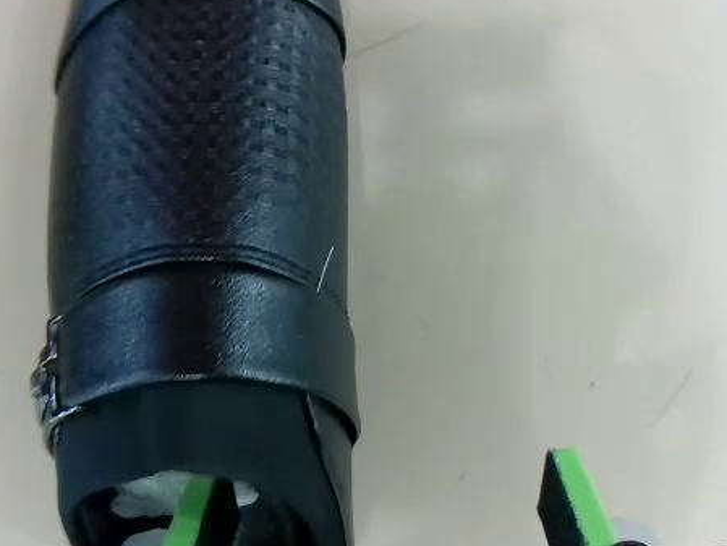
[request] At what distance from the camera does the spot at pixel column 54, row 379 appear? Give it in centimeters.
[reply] 10.7 centimeters.
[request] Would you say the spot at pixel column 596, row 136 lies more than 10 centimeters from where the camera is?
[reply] Yes.
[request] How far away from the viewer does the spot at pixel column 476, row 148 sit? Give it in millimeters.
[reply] 186 millimeters.
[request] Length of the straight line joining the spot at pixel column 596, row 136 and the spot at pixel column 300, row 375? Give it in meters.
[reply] 0.139 meters.
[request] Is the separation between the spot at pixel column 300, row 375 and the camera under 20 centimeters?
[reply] Yes.
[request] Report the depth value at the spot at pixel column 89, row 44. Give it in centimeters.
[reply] 12.5 centimeters.
